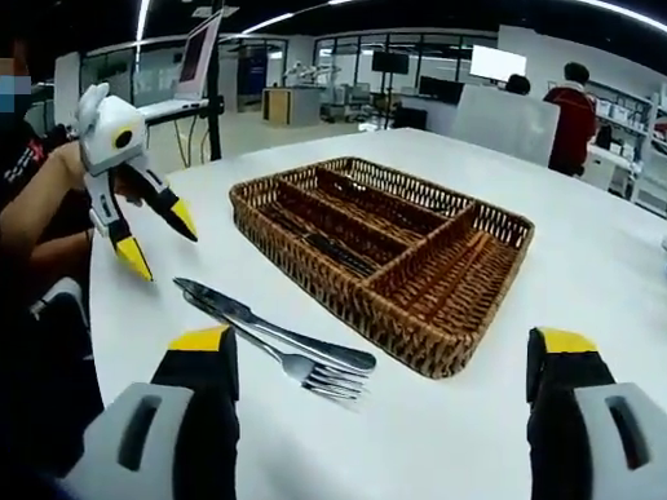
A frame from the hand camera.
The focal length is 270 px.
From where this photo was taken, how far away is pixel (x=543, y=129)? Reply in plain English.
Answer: Looks like 2.3ft.
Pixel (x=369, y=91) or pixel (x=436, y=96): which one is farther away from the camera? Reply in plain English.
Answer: Pixel (x=369, y=91).
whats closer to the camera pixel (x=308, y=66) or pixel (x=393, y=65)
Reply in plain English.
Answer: That's pixel (x=393, y=65).
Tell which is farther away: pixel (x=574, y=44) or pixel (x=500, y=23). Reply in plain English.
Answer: Pixel (x=500, y=23).
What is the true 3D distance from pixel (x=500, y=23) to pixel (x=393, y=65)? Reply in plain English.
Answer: ~7.0ft
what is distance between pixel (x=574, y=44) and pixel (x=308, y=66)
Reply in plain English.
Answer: Around 16.5ft.
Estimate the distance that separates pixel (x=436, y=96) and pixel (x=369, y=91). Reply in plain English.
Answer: Best guess: 5.2ft.
